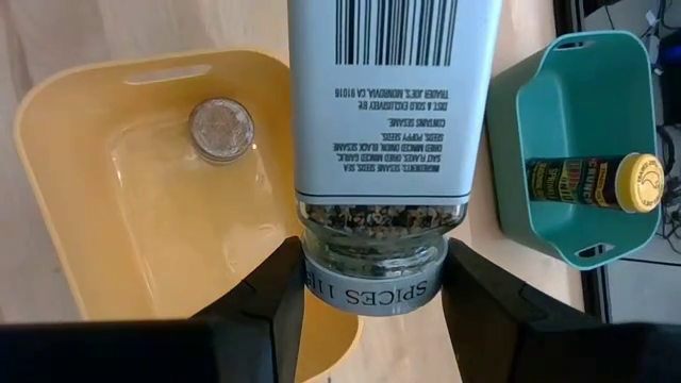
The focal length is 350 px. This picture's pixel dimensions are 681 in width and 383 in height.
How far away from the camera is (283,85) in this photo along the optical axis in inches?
8.52

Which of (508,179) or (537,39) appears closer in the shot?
(508,179)

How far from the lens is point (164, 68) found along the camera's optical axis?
0.602 ft

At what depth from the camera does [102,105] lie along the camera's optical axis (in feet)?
0.650

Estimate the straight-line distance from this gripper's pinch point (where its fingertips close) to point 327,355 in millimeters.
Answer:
145

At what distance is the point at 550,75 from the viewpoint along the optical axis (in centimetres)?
37.2

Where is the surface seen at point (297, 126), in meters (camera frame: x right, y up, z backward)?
(-0.010, 0.015, -0.074)

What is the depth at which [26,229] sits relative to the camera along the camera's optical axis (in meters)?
0.220

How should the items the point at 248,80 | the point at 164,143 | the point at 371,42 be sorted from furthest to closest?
the point at 164,143 → the point at 248,80 → the point at 371,42

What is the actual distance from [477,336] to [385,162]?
1.75 inches

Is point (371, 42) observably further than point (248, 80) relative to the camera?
No

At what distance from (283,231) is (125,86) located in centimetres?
14.7

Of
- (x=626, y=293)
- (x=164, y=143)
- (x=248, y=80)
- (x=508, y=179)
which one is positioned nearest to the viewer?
(x=248, y=80)

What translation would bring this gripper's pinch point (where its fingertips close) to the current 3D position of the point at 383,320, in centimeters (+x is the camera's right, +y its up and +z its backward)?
(2.7, -10.0, -21.1)

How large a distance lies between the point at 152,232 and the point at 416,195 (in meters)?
0.229

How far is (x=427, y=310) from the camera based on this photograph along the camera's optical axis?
1.108ft

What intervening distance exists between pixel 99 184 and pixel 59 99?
0.075 meters

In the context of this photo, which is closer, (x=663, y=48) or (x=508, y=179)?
(x=508, y=179)

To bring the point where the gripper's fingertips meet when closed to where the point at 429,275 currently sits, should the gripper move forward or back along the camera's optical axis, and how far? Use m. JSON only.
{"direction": "back", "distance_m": 0.020}

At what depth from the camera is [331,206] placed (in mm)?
79

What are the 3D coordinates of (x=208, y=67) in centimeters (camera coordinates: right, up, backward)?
(-7.8, 7.3, -19.8)

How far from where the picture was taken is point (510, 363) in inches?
2.56

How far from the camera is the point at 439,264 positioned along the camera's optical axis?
0.091 m

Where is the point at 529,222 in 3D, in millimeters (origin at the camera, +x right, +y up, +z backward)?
(173, -27, -318)

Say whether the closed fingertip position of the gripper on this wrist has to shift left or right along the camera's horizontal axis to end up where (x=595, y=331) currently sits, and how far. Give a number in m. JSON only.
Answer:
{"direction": "right", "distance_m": 0.023}

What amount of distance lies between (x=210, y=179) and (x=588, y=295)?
0.455 metres

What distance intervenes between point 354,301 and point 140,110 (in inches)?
8.33
